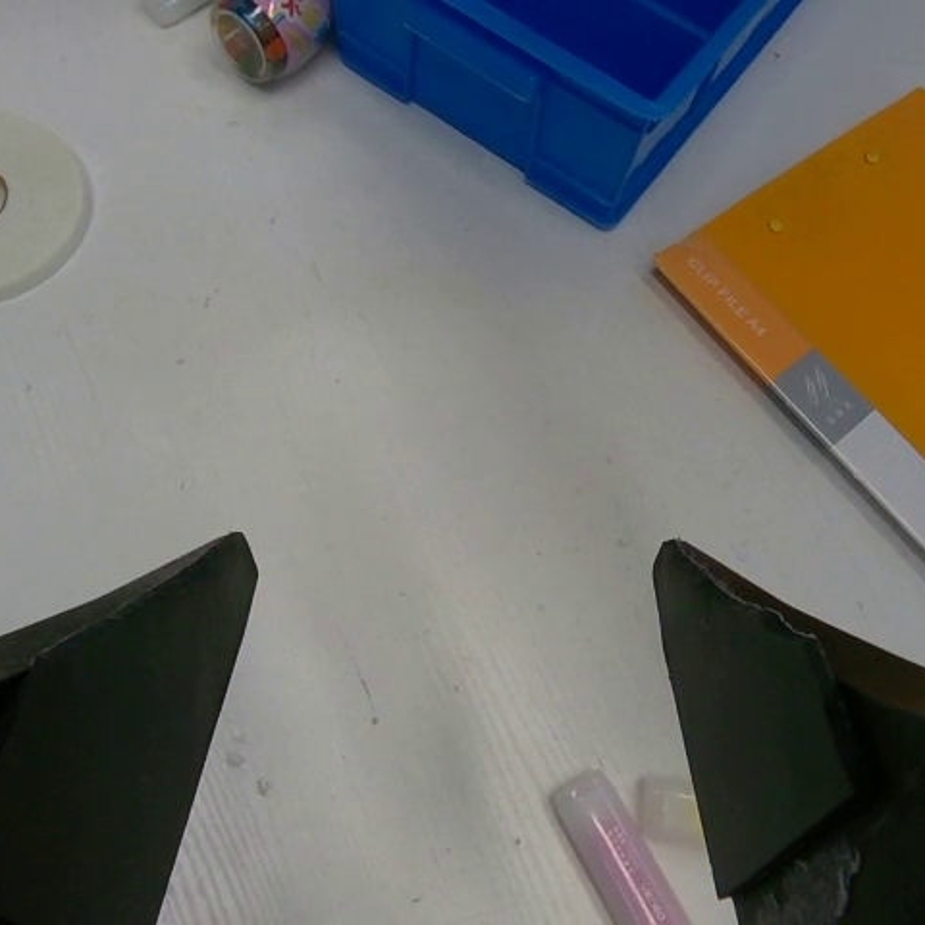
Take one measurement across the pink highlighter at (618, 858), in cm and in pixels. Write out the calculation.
Physical size ~ 2.5 cm
Opposite edges: (587, 875), (645, 844)
Size in the image = sqrt((645 - 587)**2 + (875 - 844)**2) = 66 px
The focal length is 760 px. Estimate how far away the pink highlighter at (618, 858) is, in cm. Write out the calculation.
Depth = focal length * physical size / size in the image = 760 * 2.5 / 66 = 28.8 cm
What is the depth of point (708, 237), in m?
0.390
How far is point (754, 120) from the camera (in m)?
0.443
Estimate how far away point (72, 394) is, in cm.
33.6
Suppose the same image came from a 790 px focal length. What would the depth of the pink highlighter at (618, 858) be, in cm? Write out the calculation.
Depth = focal length * physical size / size in the image = 790 * 2.5 / 66 = 29.9 cm
